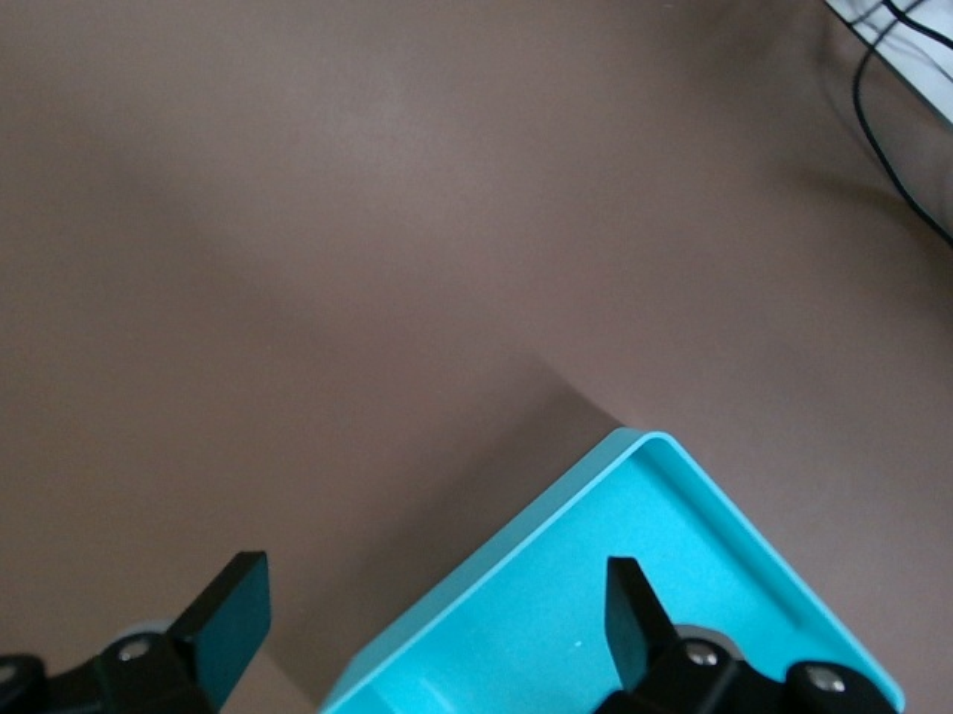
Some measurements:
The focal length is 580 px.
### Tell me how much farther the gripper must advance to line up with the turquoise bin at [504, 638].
280 mm

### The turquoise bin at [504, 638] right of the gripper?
yes

